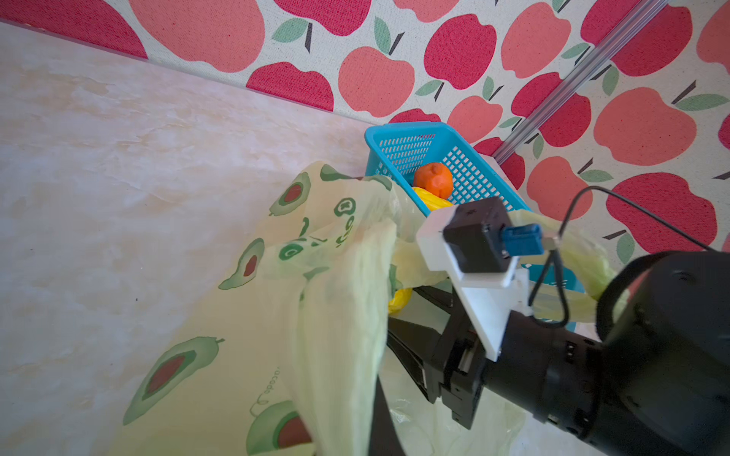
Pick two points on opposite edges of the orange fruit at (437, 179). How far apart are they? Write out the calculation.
True span: about 6.4 cm
Edges: (417, 170), (453, 186)
Span in pixels = sqrt((453 - 417)^2 + (186 - 170)^2) = 39 px
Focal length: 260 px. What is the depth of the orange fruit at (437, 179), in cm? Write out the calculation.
Distance = focal length * true span / span in pixels = 260 * 6.4 / 39 = 42.7 cm
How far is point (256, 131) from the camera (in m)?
0.417
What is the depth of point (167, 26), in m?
0.404
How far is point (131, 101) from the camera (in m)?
0.344
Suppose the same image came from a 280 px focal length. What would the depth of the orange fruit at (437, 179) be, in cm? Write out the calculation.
Distance = focal length * true span / span in pixels = 280 * 6.4 / 39 = 45.9 cm
